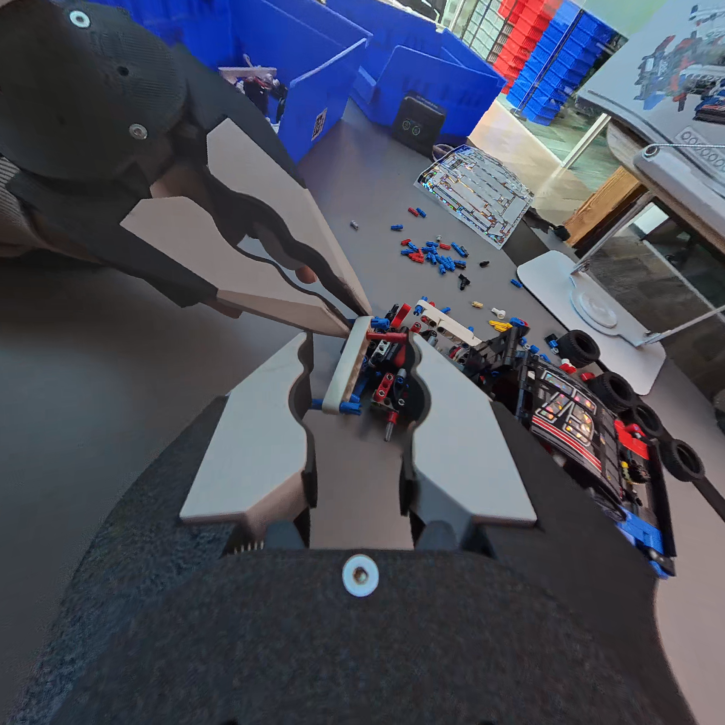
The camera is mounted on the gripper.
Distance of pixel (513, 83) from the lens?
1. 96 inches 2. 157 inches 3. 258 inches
2. 157 inches
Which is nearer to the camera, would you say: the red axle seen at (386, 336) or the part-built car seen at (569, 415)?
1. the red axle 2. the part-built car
1. the red axle
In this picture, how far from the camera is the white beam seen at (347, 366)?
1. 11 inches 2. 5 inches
2. 5 inches
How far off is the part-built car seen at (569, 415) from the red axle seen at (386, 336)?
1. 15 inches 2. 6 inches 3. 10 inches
2. 6 inches
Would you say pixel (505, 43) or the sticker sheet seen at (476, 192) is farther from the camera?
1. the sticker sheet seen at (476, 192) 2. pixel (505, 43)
2. pixel (505, 43)
